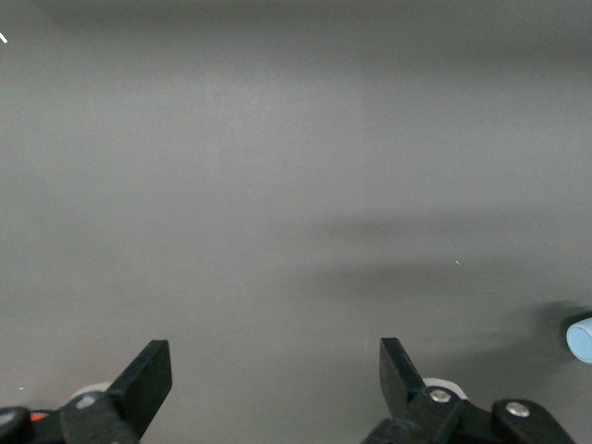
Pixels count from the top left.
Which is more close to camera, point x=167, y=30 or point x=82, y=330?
point x=167, y=30
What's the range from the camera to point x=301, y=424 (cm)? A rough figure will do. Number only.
59
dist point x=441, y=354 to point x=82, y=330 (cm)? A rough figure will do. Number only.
57
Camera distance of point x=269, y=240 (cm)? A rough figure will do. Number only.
53
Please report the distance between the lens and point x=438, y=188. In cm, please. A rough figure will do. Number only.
51
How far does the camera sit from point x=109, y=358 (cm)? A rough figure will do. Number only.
58
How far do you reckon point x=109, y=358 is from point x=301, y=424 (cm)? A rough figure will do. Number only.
33
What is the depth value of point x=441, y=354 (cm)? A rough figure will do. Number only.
56
